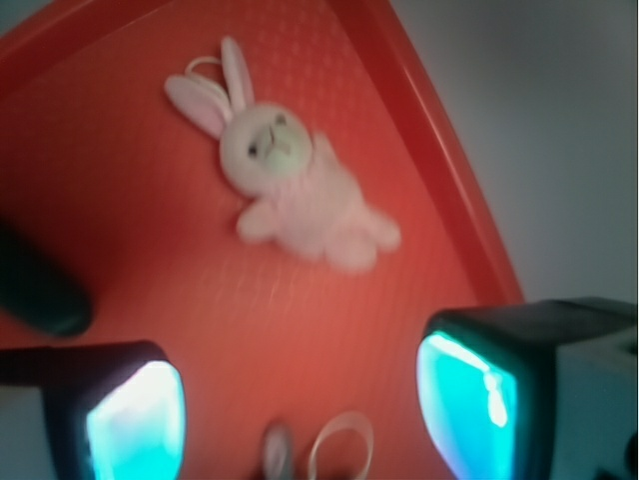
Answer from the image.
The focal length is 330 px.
> Estimate the distance between the camera and the pink bunny at pixel 296,189. (Unit: millimetres)
Roughly 123 millimetres.
> Could you estimate how far the spot at pixel 213,307 is from the camera? (Unit: millimetres)
The spot at pixel 213,307 sits about 146 millimetres away.
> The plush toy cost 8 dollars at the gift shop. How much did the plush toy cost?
8 dollars
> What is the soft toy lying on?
A red plastic tray
> From where the camera is, is the spot at pixel 538,60 the more distant one compared to the spot at pixel 247,349? (yes/no)
yes
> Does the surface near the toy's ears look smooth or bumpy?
Bumpy
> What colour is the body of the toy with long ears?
Its body is pale pink.
